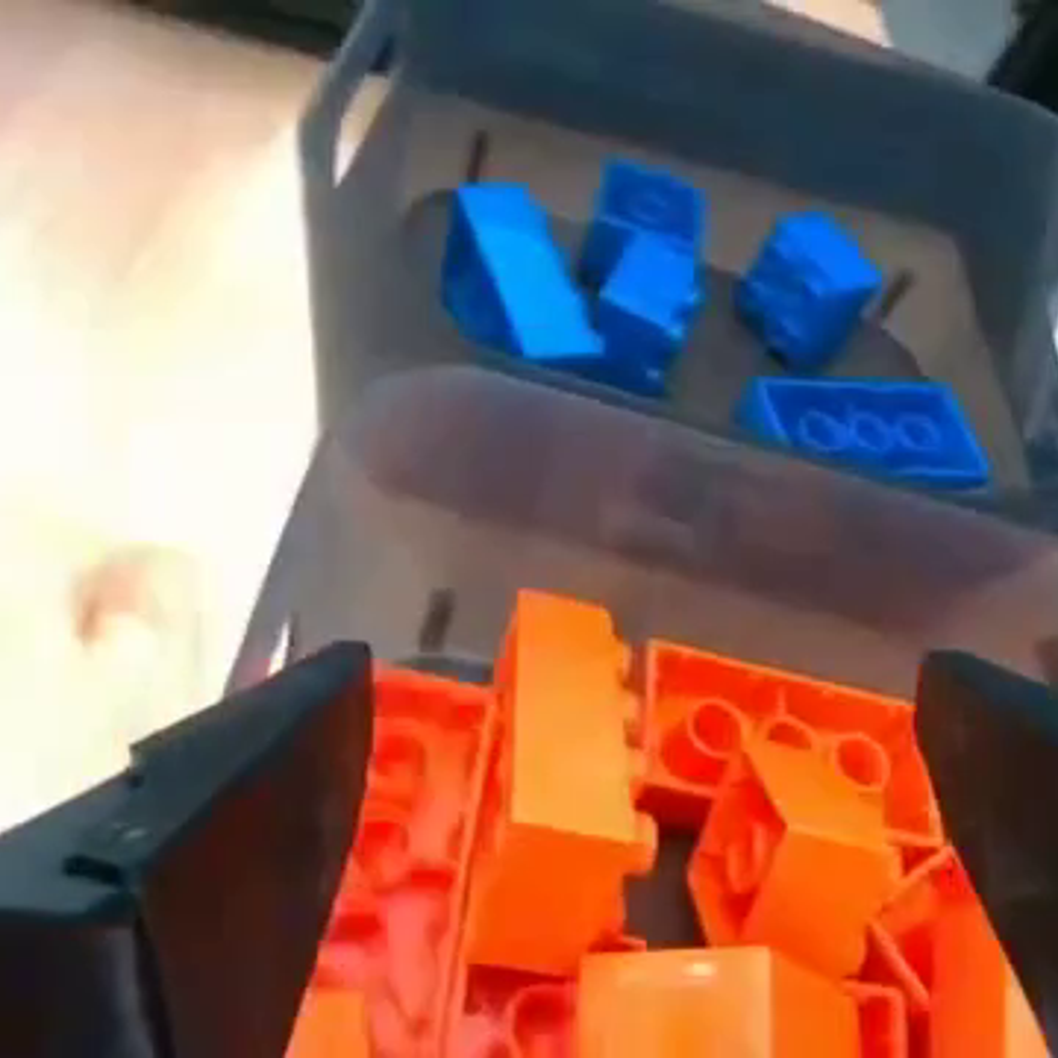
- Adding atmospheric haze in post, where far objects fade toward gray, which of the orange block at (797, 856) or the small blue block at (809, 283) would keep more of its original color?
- the orange block
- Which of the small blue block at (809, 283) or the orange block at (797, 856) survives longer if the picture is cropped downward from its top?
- the orange block
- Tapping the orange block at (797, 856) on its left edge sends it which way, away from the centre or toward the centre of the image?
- away from the centre
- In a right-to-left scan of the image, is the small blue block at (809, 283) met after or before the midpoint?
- before
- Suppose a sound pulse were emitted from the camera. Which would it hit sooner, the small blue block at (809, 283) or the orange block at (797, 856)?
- the orange block
